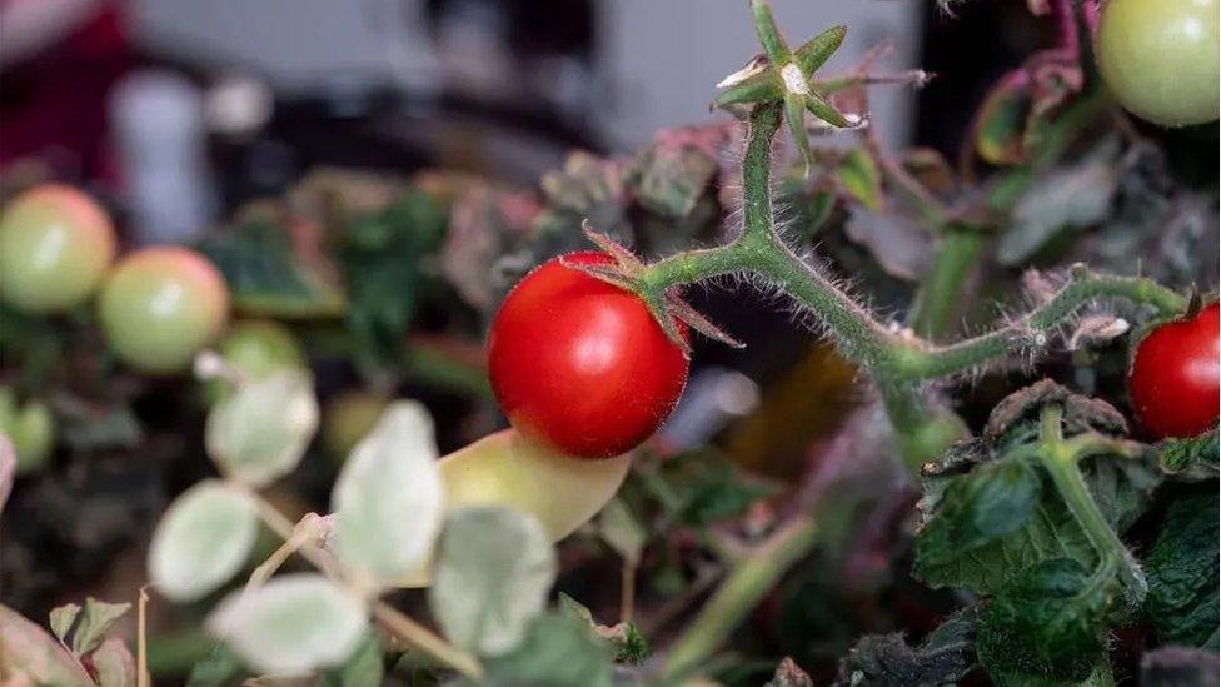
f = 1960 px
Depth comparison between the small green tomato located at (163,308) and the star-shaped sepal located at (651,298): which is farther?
the small green tomato
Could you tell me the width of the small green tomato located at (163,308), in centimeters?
2.3 cm
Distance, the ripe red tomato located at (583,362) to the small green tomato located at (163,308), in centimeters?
16.1 cm
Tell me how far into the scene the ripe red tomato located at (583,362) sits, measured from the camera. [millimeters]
232 mm
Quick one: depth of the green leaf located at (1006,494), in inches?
8.7 in
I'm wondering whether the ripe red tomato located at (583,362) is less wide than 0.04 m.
yep
